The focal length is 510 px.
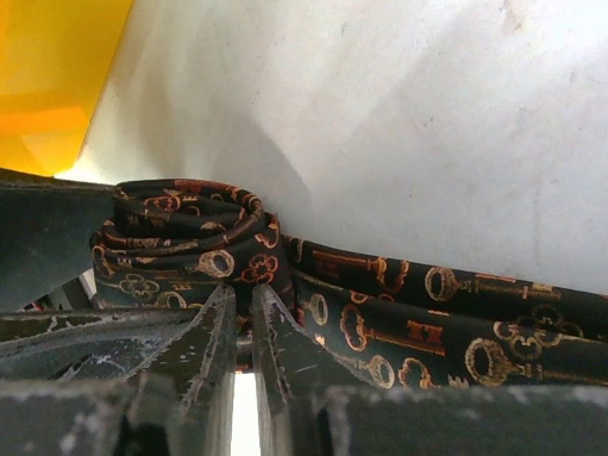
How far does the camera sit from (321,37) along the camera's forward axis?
133mm

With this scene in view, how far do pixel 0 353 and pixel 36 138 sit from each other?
0.11 metres

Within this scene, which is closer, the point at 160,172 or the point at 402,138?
the point at 402,138

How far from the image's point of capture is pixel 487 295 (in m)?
0.12

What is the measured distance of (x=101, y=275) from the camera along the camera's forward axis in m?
0.15

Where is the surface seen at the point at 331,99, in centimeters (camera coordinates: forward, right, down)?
(13.6, 0.7, -3.3)

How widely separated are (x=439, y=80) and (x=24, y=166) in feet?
0.55

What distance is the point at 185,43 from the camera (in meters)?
0.17

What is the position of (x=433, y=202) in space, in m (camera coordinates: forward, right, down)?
(0.124, 0.030, -0.006)

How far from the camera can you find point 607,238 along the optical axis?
10.4cm

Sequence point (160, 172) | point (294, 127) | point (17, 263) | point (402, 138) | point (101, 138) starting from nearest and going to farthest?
1. point (402, 138)
2. point (294, 127)
3. point (17, 263)
4. point (160, 172)
5. point (101, 138)

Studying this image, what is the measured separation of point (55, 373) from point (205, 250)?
4.9 cm

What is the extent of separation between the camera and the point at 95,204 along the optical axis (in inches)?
6.36

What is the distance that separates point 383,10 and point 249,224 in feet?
0.21

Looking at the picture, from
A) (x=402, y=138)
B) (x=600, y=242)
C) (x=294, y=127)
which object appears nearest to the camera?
(x=600, y=242)

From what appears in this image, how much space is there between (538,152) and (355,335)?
0.06 m

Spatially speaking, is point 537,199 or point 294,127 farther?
point 294,127

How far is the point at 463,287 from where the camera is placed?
11.9 centimetres

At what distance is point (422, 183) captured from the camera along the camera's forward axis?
0.410 feet

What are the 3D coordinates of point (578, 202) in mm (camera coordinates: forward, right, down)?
(105, 53, -5)

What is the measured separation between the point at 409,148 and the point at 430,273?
0.03 m

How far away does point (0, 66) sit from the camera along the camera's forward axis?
143mm

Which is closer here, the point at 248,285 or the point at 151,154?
the point at 248,285
